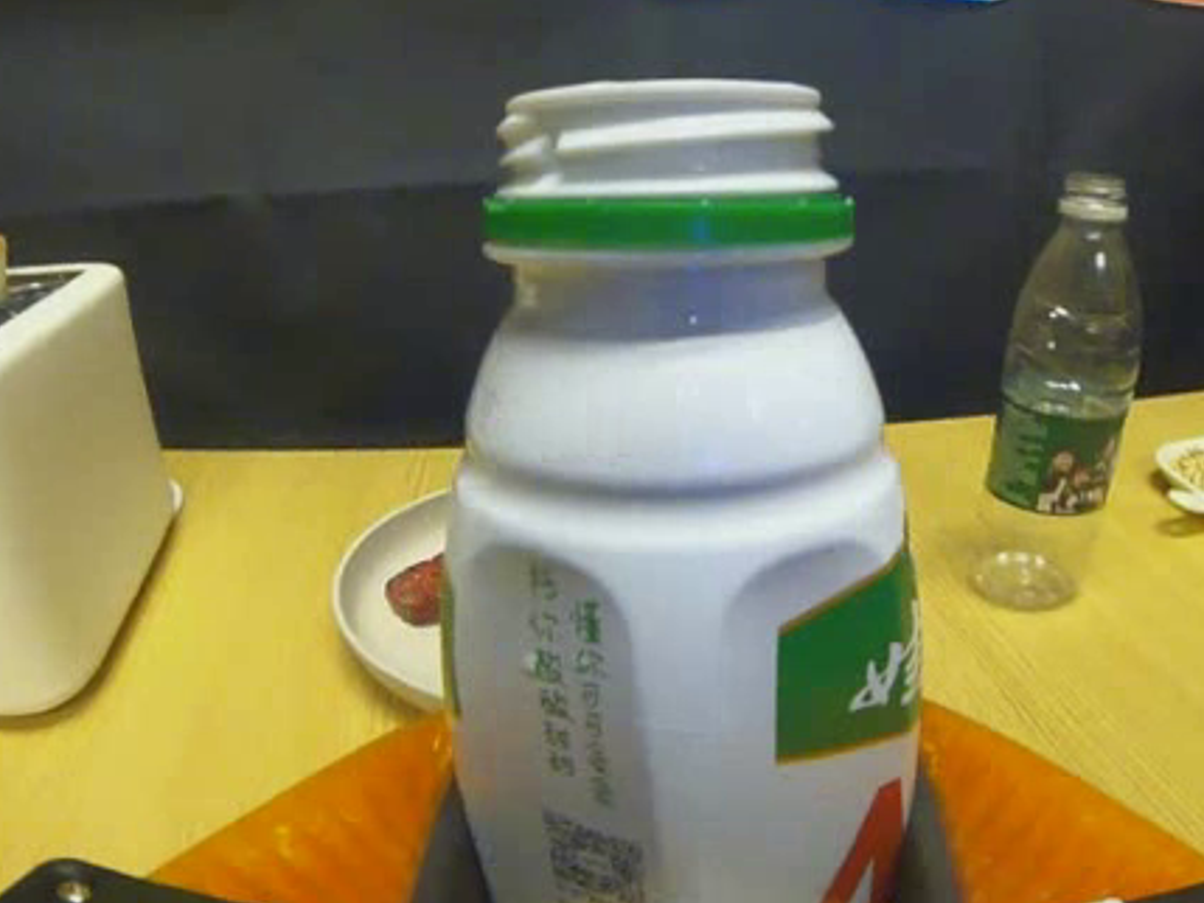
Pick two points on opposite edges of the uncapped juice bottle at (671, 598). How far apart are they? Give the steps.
Real size ≈ 4.9 cm
Edges: (444, 598), (916, 598)
Size in the image = 916 - 444 = 472 px
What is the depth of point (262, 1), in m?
0.527
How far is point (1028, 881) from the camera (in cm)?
8.0
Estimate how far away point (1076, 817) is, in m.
0.094
